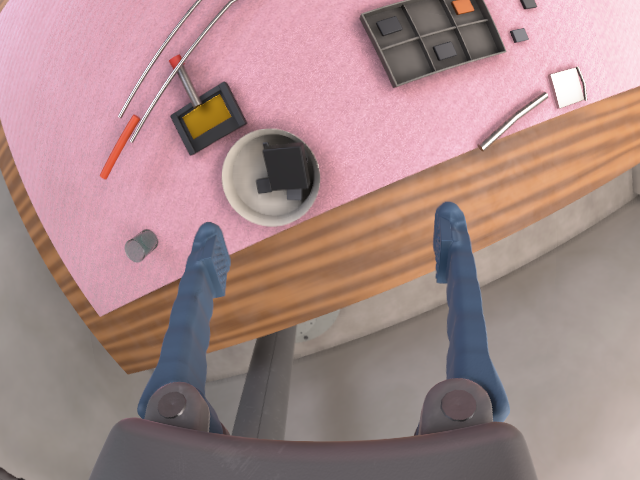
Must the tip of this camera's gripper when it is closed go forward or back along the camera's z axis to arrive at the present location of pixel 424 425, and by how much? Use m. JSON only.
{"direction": "back", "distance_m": 0.119}

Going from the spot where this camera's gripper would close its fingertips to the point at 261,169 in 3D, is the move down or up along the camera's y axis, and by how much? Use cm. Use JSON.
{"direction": "up", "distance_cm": 11.2}

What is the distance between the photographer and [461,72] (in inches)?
16.21

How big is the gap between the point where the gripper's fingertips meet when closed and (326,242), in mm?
364

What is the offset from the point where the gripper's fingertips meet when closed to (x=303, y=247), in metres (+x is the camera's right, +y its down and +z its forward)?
(-0.034, 0.017, 0.368)

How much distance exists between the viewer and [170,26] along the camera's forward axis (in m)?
0.381

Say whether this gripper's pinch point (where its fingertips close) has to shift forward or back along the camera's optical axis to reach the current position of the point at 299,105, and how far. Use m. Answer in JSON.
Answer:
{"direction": "forward", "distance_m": 0.265}

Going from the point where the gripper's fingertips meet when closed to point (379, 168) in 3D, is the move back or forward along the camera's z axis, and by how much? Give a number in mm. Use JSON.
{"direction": "forward", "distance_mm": 303}

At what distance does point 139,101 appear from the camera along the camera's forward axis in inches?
16.94

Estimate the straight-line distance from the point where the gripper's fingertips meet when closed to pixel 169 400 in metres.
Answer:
0.127

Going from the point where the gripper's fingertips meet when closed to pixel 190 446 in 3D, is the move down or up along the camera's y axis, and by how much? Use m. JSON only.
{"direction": "down", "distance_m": 0.047}

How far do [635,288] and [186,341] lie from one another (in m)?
1.612

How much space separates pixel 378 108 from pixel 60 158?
0.652m

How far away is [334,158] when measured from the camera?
18.67 inches

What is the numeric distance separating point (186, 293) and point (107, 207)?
0.542 metres

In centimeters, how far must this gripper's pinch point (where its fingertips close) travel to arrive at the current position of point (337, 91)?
34.5

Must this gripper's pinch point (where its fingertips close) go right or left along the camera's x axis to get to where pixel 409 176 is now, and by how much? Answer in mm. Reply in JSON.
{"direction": "right", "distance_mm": 149}

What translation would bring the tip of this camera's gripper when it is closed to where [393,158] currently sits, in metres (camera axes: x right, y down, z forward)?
(0.116, -0.130, 0.296)

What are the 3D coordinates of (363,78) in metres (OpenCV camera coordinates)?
(0.068, -0.254, 0.424)

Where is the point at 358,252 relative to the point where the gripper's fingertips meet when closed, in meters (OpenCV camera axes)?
(0.066, 0.026, 0.371)
